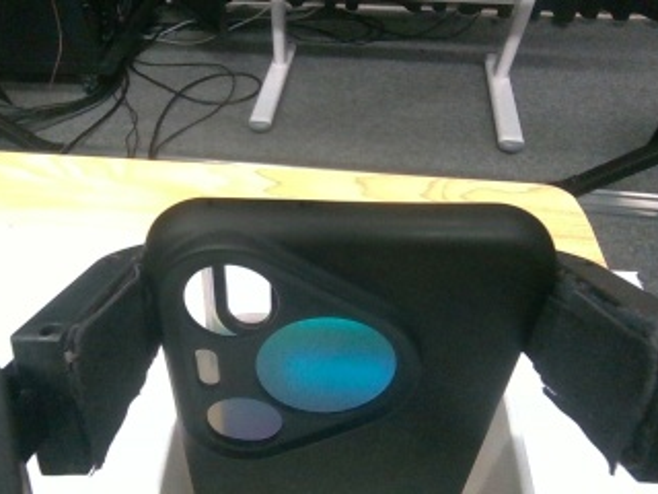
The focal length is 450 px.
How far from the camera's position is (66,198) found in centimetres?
33.2

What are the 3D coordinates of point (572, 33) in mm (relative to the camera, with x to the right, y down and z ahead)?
(946, -832, 1813)

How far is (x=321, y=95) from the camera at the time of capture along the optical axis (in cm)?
150.8

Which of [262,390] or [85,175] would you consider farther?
[85,175]

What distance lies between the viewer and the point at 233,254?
7.8cm

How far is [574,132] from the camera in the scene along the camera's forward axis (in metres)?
1.43

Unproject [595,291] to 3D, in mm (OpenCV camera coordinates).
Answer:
(45, 8, 79)

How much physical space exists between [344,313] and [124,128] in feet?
4.89

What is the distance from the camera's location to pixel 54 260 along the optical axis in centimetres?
27.0

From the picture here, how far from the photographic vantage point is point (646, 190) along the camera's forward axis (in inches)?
50.54

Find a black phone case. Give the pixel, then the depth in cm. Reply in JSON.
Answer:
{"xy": [352, 350], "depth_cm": 8.9}

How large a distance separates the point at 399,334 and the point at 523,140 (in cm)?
147.0

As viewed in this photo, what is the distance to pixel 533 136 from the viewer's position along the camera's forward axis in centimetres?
141.4

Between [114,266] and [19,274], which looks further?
[19,274]

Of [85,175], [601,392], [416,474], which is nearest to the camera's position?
[601,392]

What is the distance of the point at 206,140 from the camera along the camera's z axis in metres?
1.35

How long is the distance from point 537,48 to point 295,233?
1.99 metres

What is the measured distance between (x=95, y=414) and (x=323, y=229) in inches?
1.90
